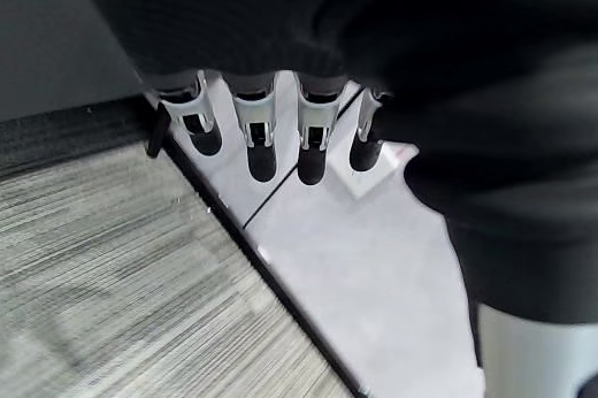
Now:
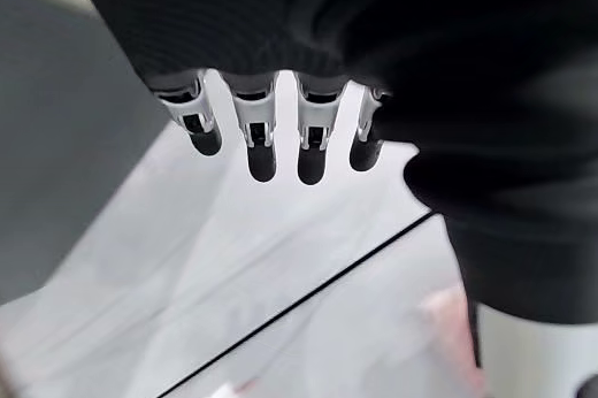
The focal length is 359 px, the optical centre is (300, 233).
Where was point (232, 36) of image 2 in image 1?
on the gripper
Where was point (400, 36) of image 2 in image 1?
on the gripper
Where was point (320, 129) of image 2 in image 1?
on the gripper
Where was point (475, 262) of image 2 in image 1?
on the gripper
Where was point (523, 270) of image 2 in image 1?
on the gripper
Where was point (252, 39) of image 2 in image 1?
on the gripper
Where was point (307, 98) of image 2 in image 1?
on the gripper
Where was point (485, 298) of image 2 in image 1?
on the gripper
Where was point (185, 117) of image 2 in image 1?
on the gripper
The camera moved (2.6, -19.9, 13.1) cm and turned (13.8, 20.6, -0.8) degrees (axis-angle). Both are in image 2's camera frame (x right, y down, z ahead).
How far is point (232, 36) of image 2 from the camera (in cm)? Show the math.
Same point in image 1: it moves with the camera, so can't triangulate
Estimated depth ~ 7.5 cm
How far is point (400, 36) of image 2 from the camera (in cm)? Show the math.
Same point in image 1: it moves with the camera, so can't triangulate
Estimated depth ~ 5.5 cm
